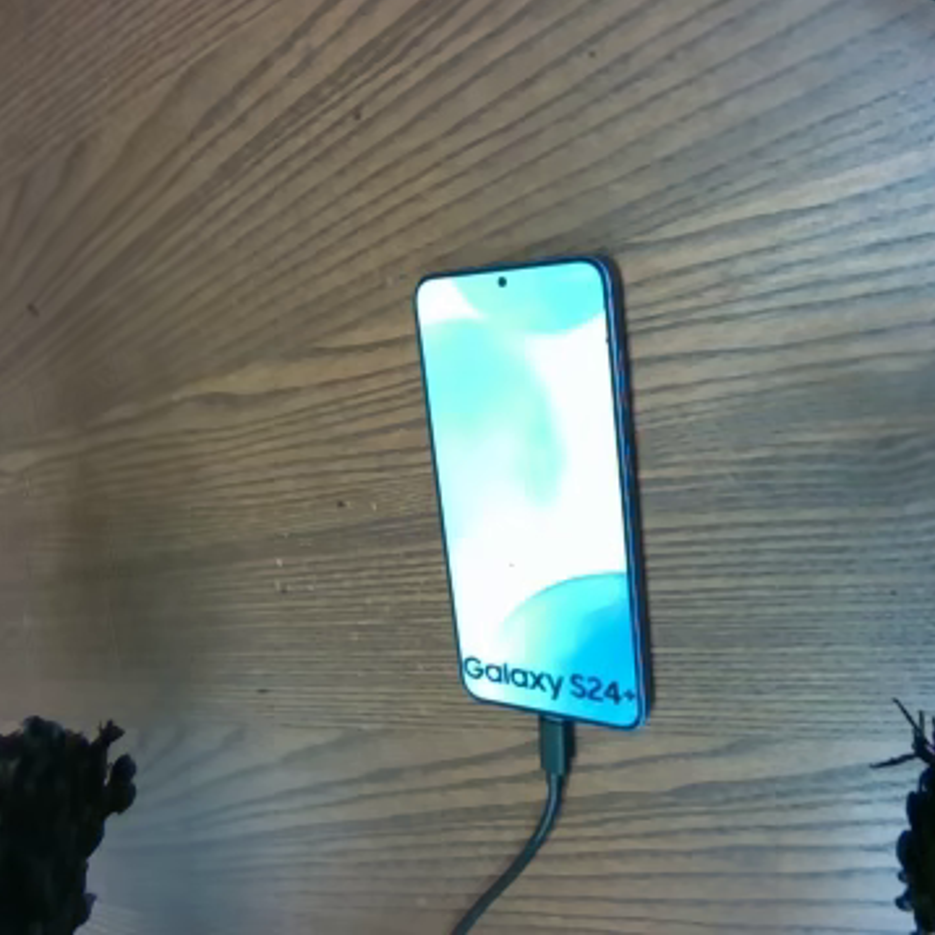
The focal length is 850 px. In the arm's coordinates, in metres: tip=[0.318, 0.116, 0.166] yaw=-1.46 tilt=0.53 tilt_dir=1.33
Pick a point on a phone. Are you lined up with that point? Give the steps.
Phone: at (515, 322)
Where the gripper would land: (818, 450)
Gap right in the image ≈ -0.096 m
Gap up in the image ≈ 0.033 m
Image right, in the arm's axes = (cos(yaw), sin(yaw)) = (cos(-1.46), sin(-1.46)) = (0.111, -0.994)
Image up, in the arm's axes = (-sin(yaw), cos(yaw)) = (0.994, 0.111)
Move = gap right × image right + gap up × image up = -0.096 × (0.111, -0.994) + 0.033 × (0.994, 0.111) = (0.022, 0.099) m
Goal = tip + move = (0.318, 0.116) + (0.022, 0.099) = (0.340, 0.215) m
Distance to move = √(0.022² + 0.099²) = 0.101 m
Lined up (within 0.02 m)? 0.101 ≥ 0.02, so no
